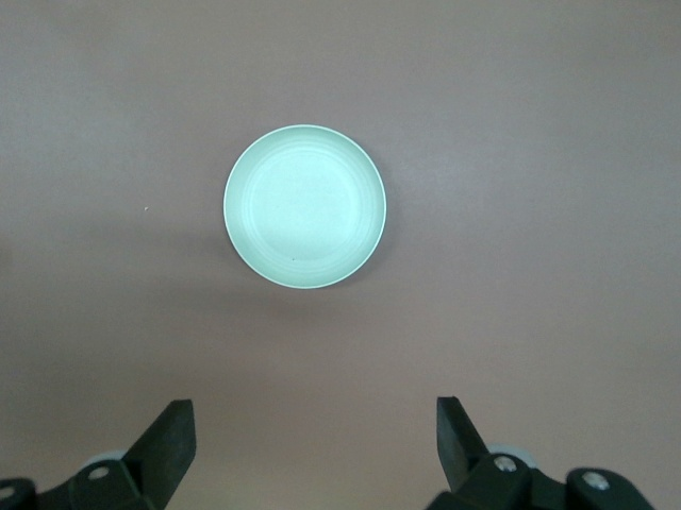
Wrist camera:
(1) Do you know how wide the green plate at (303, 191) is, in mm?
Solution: Measured across, the green plate at (303, 191) comes to 226 millimetres.
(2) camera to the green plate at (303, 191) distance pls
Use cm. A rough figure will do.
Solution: From the viewpoint of this photo, the green plate at (303, 191) is 59 centimetres away.
